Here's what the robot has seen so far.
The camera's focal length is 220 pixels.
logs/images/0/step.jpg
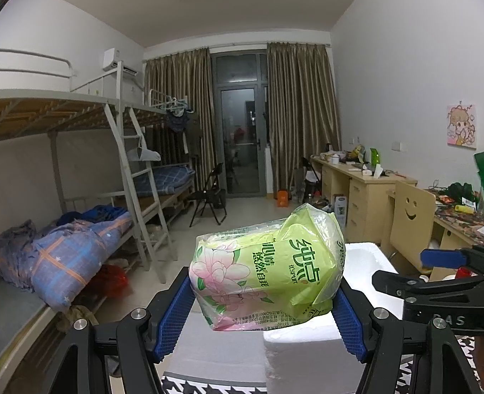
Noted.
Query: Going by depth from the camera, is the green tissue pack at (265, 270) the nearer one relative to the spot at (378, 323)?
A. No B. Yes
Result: A. No
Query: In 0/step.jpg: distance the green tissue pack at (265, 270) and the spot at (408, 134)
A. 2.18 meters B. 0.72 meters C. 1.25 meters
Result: A. 2.18 meters
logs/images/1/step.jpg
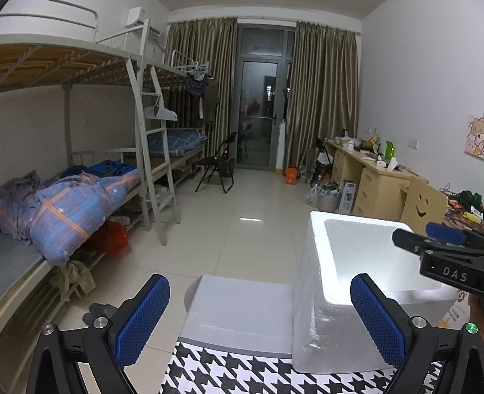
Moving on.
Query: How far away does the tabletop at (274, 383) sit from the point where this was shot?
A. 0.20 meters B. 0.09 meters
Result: A. 0.20 meters
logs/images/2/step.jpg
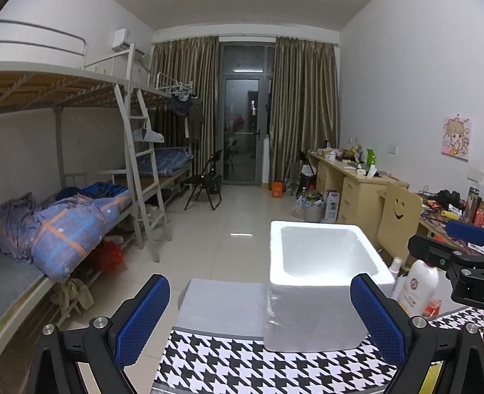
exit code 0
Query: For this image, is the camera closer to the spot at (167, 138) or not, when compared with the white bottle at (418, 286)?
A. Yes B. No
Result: B. No
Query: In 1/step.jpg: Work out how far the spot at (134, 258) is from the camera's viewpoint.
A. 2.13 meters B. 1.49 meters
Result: B. 1.49 meters
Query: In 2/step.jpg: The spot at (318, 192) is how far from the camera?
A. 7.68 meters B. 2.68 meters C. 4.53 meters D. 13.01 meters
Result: B. 2.68 meters
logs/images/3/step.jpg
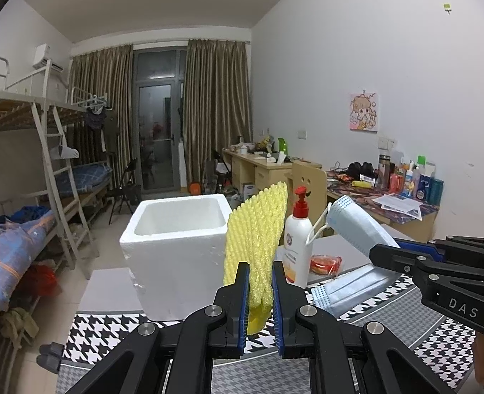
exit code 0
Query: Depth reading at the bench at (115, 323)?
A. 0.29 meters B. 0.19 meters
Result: A. 0.29 meters
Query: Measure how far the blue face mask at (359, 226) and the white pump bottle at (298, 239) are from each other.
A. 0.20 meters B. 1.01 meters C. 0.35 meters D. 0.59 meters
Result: A. 0.20 meters
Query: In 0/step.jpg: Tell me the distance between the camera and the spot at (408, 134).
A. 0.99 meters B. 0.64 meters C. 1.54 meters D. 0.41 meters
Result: C. 1.54 meters
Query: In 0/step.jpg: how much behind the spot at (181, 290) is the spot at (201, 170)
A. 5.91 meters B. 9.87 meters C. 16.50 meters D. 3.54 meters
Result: D. 3.54 meters
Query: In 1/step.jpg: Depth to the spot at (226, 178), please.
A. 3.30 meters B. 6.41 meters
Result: A. 3.30 meters
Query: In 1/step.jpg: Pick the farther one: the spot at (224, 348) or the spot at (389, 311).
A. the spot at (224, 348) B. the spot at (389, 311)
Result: A. the spot at (224, 348)
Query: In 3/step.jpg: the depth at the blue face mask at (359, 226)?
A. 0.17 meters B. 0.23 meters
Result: A. 0.17 meters
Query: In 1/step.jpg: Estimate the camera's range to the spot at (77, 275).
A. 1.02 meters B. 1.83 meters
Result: A. 1.02 meters
